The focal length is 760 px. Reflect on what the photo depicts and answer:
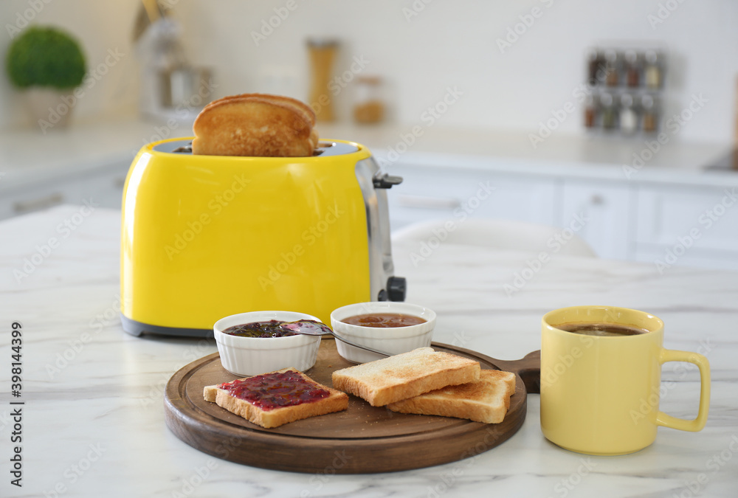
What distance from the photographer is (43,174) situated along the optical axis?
214cm

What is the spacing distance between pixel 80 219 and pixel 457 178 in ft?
4.14

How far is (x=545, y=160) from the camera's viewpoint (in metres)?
2.36

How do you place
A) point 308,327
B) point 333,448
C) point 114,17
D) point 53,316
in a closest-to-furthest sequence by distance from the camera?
point 333,448
point 308,327
point 53,316
point 114,17

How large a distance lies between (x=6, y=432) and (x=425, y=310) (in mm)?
445

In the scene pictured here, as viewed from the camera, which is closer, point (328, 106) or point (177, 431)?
point (177, 431)

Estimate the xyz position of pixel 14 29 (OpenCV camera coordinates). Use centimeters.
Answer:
(-134, -83, 287)

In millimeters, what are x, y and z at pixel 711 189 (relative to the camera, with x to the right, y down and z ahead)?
(981, -171, 2178)

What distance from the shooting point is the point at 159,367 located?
34.5 inches

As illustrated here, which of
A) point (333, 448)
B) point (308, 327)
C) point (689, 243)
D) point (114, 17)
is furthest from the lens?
point (114, 17)

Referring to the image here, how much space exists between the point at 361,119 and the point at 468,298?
2.08 meters

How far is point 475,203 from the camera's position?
8.04 ft

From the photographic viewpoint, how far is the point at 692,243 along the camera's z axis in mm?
2236

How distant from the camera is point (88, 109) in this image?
3.26 meters

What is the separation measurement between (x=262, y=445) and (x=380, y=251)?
1.32 feet

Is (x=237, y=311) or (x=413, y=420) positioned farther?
(x=237, y=311)

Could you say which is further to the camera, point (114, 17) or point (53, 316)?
point (114, 17)

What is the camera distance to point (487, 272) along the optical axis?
1301mm

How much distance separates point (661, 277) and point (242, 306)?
0.72m

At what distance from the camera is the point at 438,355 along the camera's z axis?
75 centimetres

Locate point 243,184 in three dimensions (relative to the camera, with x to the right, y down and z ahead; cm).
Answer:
(-15, -8, 90)

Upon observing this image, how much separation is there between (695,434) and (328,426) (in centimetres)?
34

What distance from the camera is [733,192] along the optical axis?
2152mm
